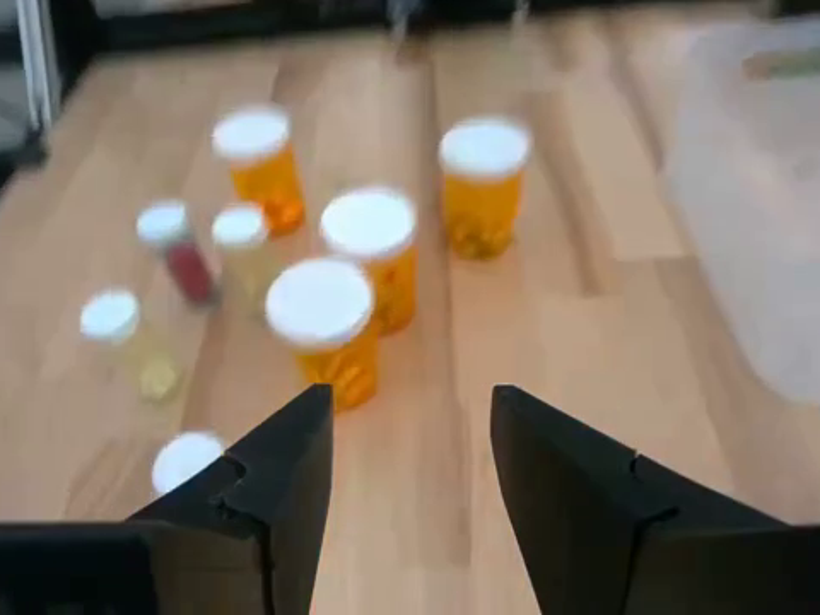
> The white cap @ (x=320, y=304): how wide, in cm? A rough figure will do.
5 cm
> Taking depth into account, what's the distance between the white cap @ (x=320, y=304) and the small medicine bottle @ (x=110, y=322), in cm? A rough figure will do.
10 cm
